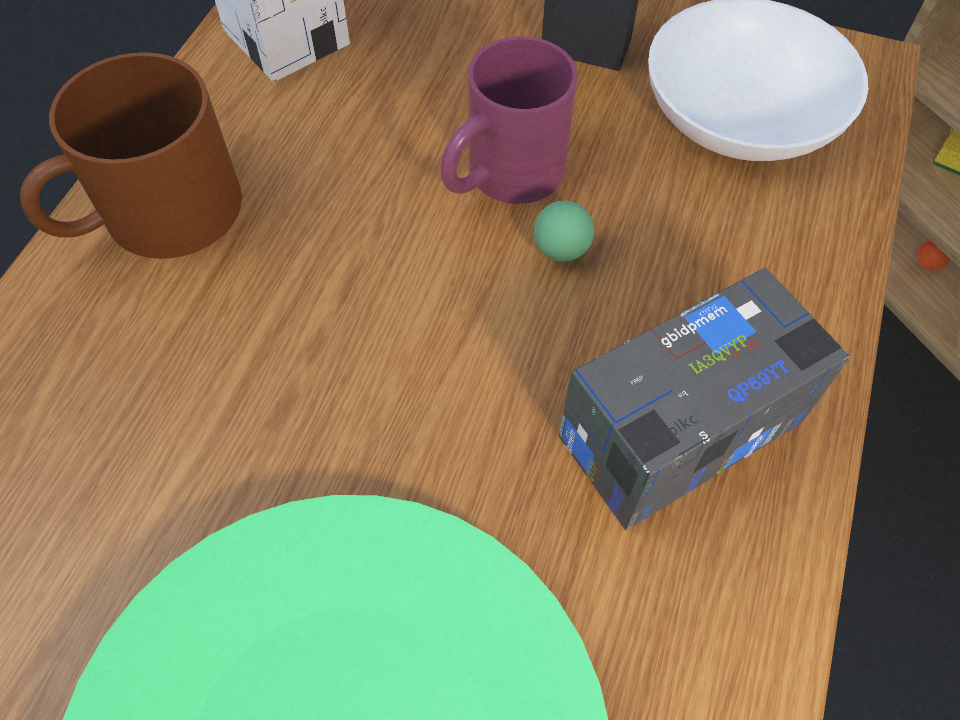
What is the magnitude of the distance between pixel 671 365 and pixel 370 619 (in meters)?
0.200

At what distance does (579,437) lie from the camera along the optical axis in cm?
46.9

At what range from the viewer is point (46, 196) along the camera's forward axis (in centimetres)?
172.9

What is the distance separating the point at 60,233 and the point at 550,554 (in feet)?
1.166

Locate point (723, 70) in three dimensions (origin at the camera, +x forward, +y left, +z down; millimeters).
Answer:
(649, -182, -216)

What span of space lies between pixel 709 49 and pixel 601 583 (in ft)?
1.349

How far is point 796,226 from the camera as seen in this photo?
0.580 metres

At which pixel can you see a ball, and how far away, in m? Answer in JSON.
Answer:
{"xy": [564, 231], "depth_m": 0.534}

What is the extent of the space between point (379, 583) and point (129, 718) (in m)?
0.131

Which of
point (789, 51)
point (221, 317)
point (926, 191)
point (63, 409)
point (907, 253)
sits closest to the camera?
point (63, 409)

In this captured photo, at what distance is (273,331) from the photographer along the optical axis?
21.11 inches

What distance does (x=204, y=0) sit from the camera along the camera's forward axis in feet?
6.670

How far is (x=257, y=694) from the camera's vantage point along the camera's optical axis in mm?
425

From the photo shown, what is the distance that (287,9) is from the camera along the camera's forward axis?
0.608m

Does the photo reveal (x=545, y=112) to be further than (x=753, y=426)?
Yes

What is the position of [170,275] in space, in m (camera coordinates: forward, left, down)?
(0.557, 0.199, -0.054)

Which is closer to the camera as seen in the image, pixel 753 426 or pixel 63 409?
pixel 753 426

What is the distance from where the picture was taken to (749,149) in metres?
0.564
